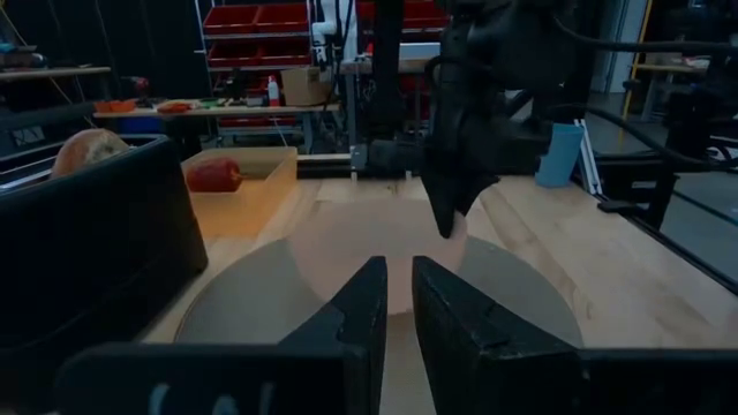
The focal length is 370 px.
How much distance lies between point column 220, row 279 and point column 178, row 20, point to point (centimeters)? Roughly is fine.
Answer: Close to 428 centimeters.
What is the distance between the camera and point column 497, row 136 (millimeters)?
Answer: Roughly 315 millimeters.
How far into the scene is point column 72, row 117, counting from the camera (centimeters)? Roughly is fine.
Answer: Roughly 337 centimeters.
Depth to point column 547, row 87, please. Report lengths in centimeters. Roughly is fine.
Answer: 28 centimeters.
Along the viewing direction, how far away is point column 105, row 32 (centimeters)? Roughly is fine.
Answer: Point column 105, row 32 sits about 371 centimeters away.
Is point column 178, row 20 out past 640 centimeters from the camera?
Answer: no
